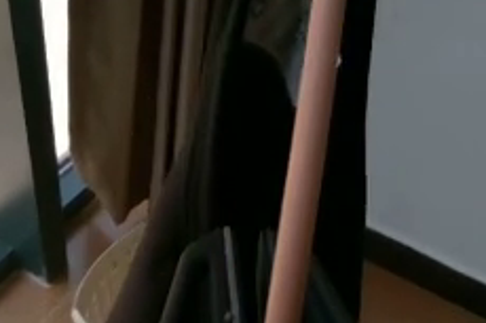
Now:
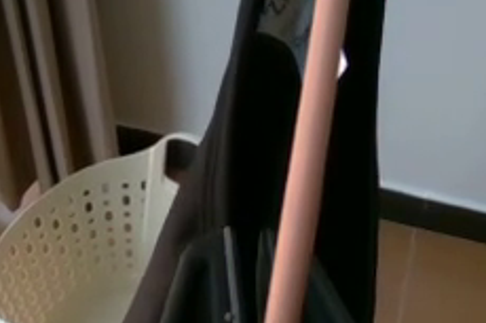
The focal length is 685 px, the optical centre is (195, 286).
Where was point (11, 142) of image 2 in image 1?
[135, 159]
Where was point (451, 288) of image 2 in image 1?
out of view
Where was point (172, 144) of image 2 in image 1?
hidden
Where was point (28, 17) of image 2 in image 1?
[182, 47]
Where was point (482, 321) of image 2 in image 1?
out of view
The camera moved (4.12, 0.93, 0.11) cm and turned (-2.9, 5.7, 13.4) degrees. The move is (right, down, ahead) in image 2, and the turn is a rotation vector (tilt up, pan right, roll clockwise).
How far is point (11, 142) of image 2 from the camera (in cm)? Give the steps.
In image 1: (135, 159)
Lens distortion: small
Without the rotation = (135, 159) rotated by (2.9, -5.7, -13.4) degrees = (32, 147)
Shift in x = 32 − 11 = 21 px
Pixels from centre = 32 − 195 = -163 px
Depth = (focal length × move right − pixels from centre × move ahead) ÷ shift = (685 × 4.12 − (-163) × 0.11) ÷ 21 = (2822.2 − (-17.93)) ÷ 21 = 2840.13 ÷ 21 = 135.2 cm
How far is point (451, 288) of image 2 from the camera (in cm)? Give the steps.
In image 1: out of view, so can't triangulate
Depth by eye ≈ 141.4 cm
